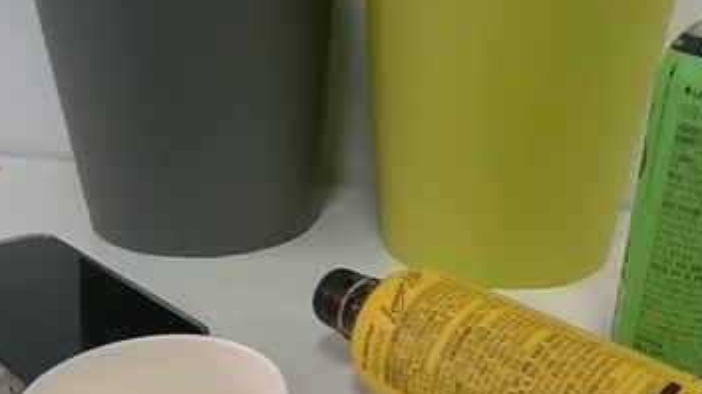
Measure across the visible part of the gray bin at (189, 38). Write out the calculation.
Real size: about 16.4 cm
Edge pixels: (46, 43), (326, 63)
Size in the image = sqrt((326 - 46)^2 + (63 - 43)^2) = 281 px
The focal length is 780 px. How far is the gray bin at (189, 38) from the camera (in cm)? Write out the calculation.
Depth = focal length * real size / size in the image = 780 * 16.4 / 281 = 45.5 cm
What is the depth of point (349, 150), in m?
0.612
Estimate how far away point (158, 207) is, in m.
0.479
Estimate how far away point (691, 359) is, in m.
0.342
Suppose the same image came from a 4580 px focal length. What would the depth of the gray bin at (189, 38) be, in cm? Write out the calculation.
Depth = focal length * real size / size in the image = 4580 * 16.4 / 281 = 267.3 cm
